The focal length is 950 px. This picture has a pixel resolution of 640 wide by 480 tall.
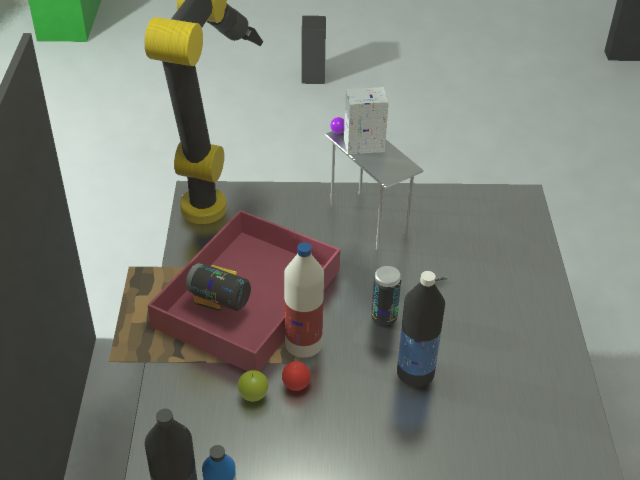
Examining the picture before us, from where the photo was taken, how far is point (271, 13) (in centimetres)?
479.4

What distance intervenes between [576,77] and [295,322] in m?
2.74

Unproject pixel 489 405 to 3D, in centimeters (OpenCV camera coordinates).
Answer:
(38.0, 37.1, 212.6)

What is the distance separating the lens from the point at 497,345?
225.8cm

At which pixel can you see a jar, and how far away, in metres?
(386,295), 2.223 metres

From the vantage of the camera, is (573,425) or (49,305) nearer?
(573,425)

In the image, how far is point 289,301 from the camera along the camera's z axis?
6.926 feet

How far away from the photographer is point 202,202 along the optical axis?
2542 millimetres

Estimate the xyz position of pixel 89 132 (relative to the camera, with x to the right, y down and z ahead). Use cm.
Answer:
(-97.6, -45.5, 402.0)

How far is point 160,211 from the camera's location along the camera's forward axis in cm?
364.8

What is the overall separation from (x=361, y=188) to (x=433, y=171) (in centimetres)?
126.2

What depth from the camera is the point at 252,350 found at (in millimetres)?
2133

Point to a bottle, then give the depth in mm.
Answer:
(304, 303), 2095 mm

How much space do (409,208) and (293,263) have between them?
0.52m

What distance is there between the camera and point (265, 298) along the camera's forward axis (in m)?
2.35

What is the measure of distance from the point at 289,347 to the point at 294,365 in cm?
9.7

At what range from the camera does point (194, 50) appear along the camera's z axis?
2.15 m

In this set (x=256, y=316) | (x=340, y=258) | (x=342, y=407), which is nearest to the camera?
(x=342, y=407)

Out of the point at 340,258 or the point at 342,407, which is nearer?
the point at 342,407
